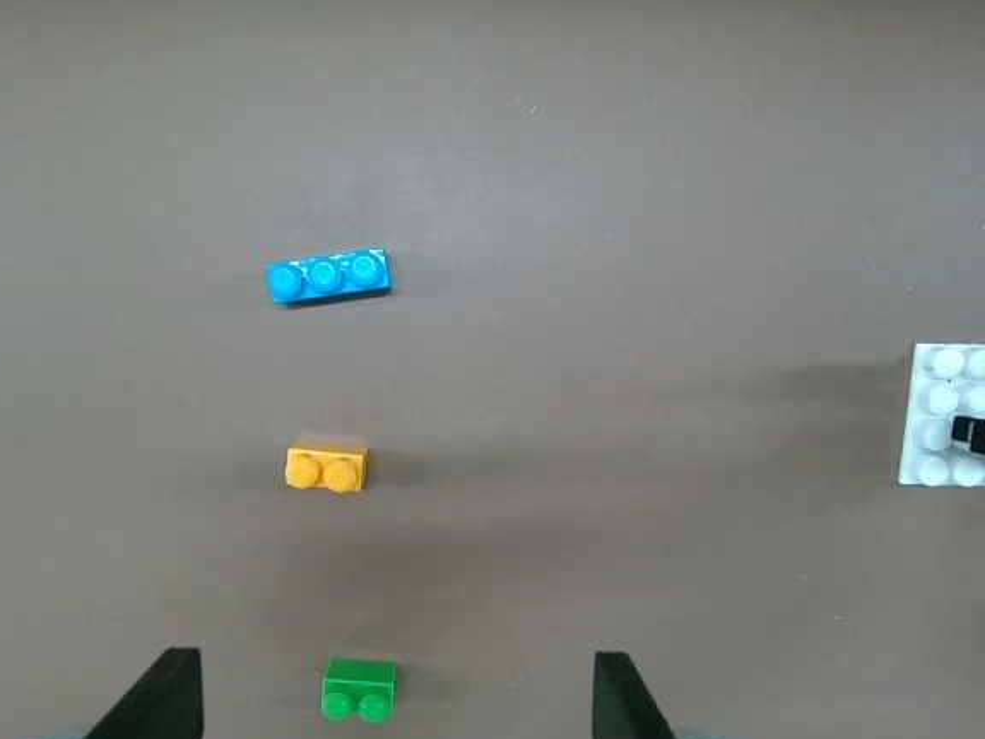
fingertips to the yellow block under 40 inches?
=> yes
